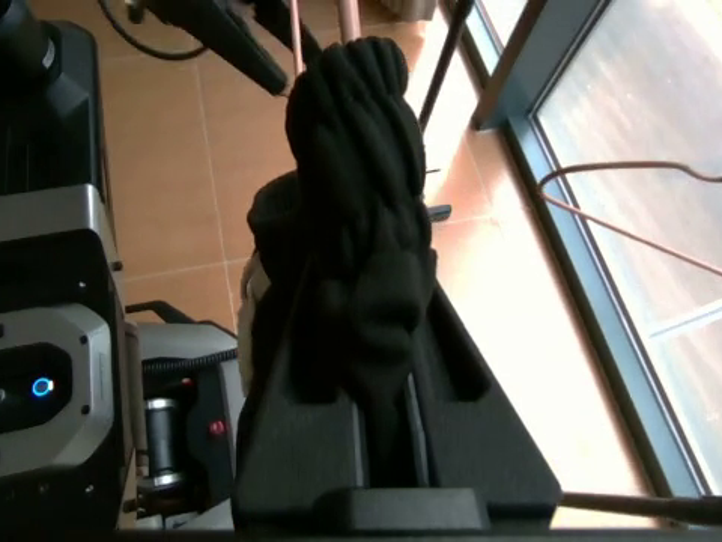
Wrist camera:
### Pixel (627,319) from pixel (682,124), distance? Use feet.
The straight-line distance between pixel (627,319) and pixel (682,124) is 1.6 ft.

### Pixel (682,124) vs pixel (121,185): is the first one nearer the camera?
Yep.

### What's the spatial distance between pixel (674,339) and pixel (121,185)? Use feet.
Pixel (674,339) and pixel (121,185) sit about 5.2 ft from each other.

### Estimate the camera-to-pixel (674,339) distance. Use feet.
The estimated depth of pixel (674,339) from the camera is 4.2 ft.

